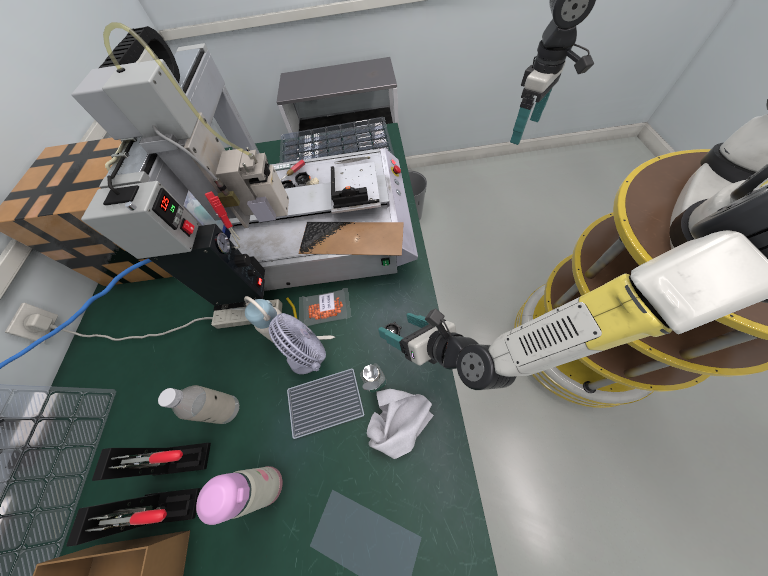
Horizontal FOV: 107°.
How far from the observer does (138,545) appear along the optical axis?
0.519 meters

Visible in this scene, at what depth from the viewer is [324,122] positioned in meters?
1.739

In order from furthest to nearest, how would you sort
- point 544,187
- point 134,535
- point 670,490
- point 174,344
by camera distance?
1. point 544,187
2. point 670,490
3. point 174,344
4. point 134,535

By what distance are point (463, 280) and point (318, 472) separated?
1.303 meters

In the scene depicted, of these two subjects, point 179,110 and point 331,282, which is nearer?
point 179,110

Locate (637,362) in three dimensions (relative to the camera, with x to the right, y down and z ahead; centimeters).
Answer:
(86.4, 25.4, 96.7)

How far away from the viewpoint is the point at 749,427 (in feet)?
3.990

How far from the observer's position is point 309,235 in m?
0.776

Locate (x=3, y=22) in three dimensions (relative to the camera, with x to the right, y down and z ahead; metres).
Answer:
(-1.050, -0.733, 0.784)

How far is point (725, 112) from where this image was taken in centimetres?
162.0

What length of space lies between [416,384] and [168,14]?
1.986m

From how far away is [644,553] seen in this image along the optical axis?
105.6cm

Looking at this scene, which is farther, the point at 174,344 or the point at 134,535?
the point at 174,344

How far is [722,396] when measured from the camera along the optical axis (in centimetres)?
128.0

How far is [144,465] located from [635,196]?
50.34 inches

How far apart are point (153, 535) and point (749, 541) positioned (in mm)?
1933

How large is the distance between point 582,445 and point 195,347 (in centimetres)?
154.9

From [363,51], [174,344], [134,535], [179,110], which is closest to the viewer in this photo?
[179,110]

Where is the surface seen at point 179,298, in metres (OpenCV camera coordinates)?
(-0.636, 0.033, 0.884)

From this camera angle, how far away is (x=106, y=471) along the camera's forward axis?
20.17 inches

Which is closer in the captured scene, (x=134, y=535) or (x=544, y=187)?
(x=134, y=535)

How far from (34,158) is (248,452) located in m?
1.031

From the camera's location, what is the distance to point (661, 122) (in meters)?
1.981
